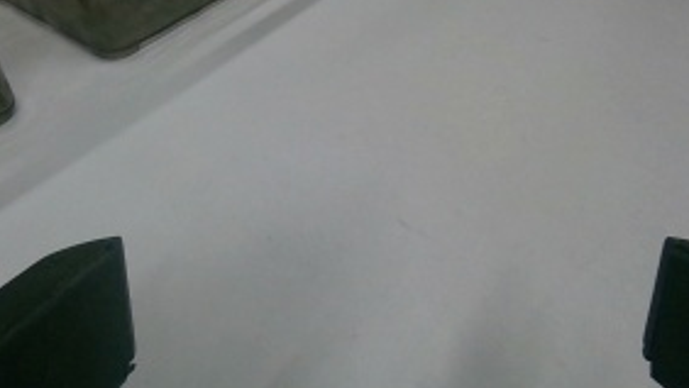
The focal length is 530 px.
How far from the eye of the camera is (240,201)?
0.167m

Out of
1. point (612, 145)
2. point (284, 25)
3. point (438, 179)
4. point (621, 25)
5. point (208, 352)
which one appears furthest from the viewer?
point (621, 25)

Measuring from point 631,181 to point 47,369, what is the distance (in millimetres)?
192

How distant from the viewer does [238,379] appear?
0.423 ft

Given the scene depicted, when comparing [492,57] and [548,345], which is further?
[492,57]

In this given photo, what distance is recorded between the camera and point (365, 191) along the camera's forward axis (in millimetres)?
175

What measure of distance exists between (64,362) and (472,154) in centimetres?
15.5

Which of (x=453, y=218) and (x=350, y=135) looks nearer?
(x=453, y=218)

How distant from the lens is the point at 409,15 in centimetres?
25.0

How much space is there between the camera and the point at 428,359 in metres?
0.138

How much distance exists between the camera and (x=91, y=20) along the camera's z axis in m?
0.195

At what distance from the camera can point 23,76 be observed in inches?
7.64

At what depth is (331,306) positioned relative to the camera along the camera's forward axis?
14.5 centimetres

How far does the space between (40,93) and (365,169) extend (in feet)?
0.390

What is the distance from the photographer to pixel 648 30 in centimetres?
26.5

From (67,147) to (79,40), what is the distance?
57 millimetres

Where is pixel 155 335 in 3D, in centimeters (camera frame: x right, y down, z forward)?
(-4.9, 3.7, 13.4)

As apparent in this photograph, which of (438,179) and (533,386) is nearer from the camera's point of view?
(533,386)

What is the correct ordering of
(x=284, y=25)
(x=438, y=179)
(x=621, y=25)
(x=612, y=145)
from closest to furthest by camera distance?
(x=438, y=179) < (x=612, y=145) < (x=284, y=25) < (x=621, y=25)

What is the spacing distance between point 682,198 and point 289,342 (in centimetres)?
14.9

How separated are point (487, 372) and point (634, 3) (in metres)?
0.235

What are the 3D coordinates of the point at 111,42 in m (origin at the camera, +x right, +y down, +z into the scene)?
(-0.088, -0.057, 0.201)

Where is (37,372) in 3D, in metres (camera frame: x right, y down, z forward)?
(-0.035, 0.020, 0.059)
